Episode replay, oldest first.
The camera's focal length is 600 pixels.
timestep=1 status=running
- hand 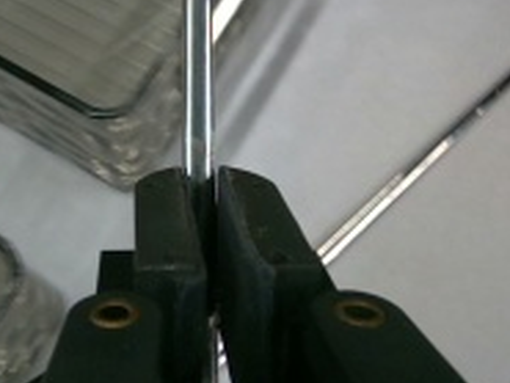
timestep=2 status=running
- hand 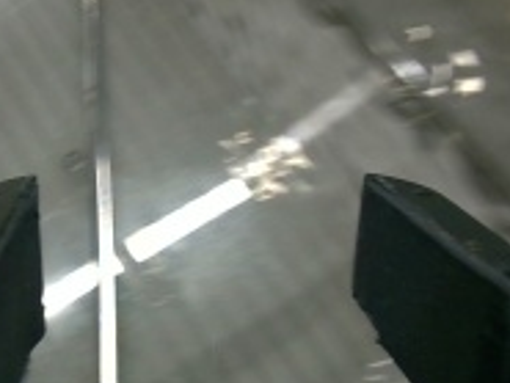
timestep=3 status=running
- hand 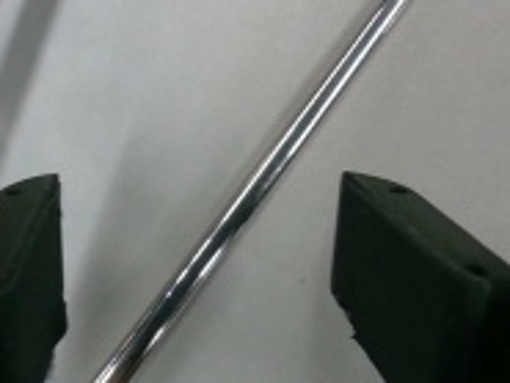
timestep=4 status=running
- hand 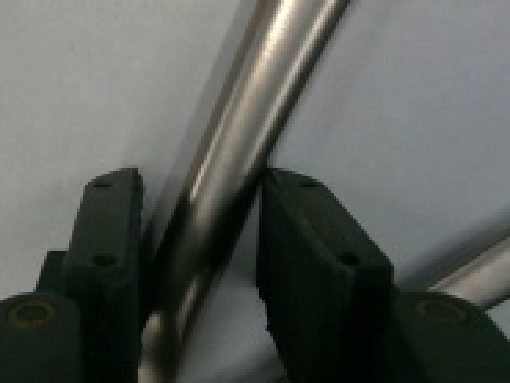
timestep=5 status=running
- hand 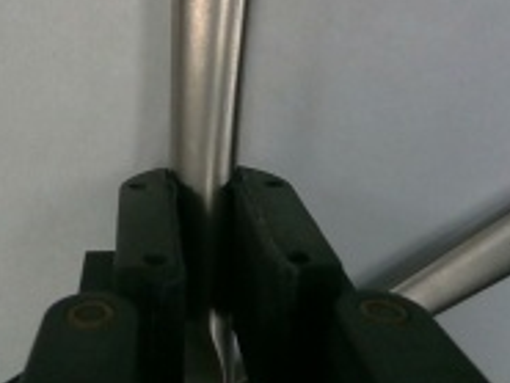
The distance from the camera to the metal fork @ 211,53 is 0.10 metres.
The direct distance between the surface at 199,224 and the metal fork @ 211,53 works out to 0.03 metres.
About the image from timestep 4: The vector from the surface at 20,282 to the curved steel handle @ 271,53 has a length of 0.06 metres.
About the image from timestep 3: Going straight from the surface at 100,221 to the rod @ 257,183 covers 0.04 metres.
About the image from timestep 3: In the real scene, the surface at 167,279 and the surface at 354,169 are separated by 0.05 metres, point to point.
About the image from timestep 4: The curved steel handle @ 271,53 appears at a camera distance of 0.10 metres.
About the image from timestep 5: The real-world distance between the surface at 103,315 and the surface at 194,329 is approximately 0.03 metres.
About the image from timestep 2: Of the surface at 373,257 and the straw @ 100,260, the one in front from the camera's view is the surface at 373,257.
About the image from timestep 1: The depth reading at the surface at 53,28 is 0.25 metres.
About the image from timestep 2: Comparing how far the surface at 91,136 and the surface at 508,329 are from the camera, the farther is the surface at 91,136.
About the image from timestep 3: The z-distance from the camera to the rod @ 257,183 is 0.14 metres.
